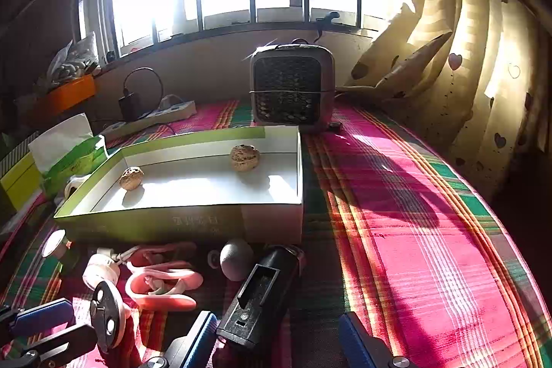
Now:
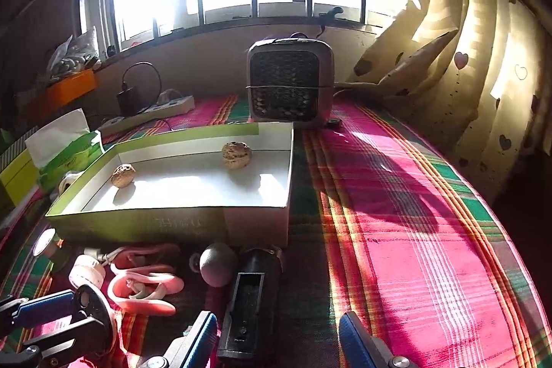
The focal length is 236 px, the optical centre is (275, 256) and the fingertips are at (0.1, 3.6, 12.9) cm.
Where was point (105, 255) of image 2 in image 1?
[119, 254]
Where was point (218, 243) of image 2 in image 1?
[237, 239]
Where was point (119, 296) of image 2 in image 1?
[138, 293]
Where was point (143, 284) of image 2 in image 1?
[162, 280]
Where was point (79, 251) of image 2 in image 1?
[91, 251]
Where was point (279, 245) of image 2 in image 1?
[293, 240]
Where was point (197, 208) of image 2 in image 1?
[213, 206]
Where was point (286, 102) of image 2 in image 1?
[289, 106]
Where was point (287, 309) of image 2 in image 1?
[302, 301]
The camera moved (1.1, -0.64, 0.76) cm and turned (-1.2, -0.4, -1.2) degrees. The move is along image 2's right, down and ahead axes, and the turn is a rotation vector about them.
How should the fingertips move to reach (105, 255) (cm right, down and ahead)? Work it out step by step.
In image 1: (119, 254)
Lens distortion: too large to triangulate
Estimated depth ≈ 15.0 cm
Right of the camera ≈ -13.3 cm
Down from the camera ≈ -0.1 cm
From the fingertips = (right, down, depth) − fingertips = (-13.3, -0.1, 15.0) − (0.1, 3.6, 12.9) = (-13.4, -3.7, 2.1) cm
If I closed now, would that point be between the fingertips? no
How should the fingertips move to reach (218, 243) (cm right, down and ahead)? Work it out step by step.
In image 1: (237, 239)
Lens distortion: small
Corrected for the turn = (237, 239) rotated by (1.2, 0.4, 1.2) degrees = (239, 233)
Parallax in x = 239 − 218 = 21 px
Pixels from centre = 239 − 275 = -36 px
Depth = (focal length × move right − pixels from centre × move ahead) ÷ parallax = (236 × 1.1 − (-36) × 0.76) ÷ 21 = (259.6 − (-27.36)) ÷ 21 = 286.96 ÷ 21 = 13.7 cm
Right of the camera = (x − centre x) × depth ÷ focal length = (218 − 275) × 13.7 ÷ 236 = -3.3 cm
Down from the camera = (y − centre y) × depth ÷ focal length = (243 − 256) × 13.7 ÷ 236 = -0.8 cm
From the fingertips = (right, down, depth) − fingertips = (-3.3, -0.8, 13.7) − (0.1, 3.6, 12.9) = (-3.4, -4.4, 0.8) cm
If I closed now, would that point be between the fingertips? no
